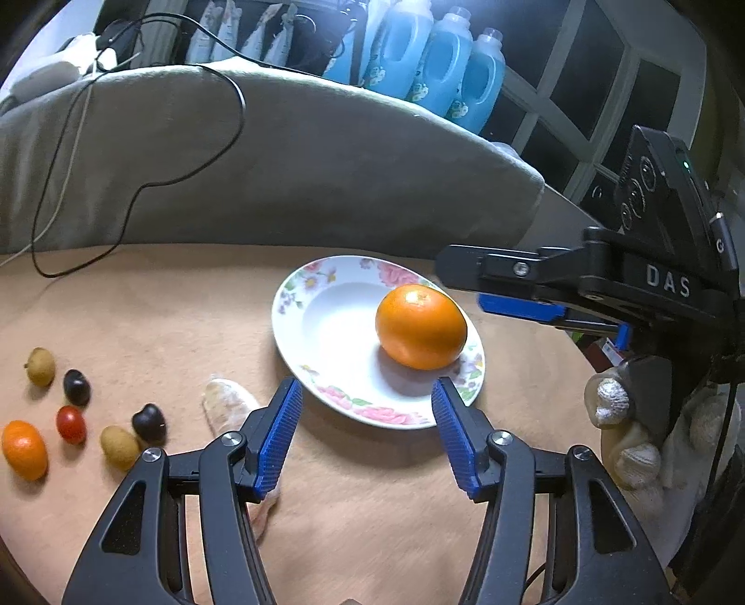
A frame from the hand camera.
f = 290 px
What would you say the width of the orange at pixel (x=423, y=330) is? No need to be exact. 3 inches
Please compare the orange at pixel (x=423, y=330) and the tan cloth at pixel (x=373, y=521) and say which is nearer to the camera. The tan cloth
Find the distance between the tan cloth at pixel (x=373, y=521) and the orange at pixel (x=423, y=330). No need to be exact. 5 inches
Can you tell how far the grey padded backrest at pixel (x=329, y=164) is from the camera? No need to be exact. 10 inches
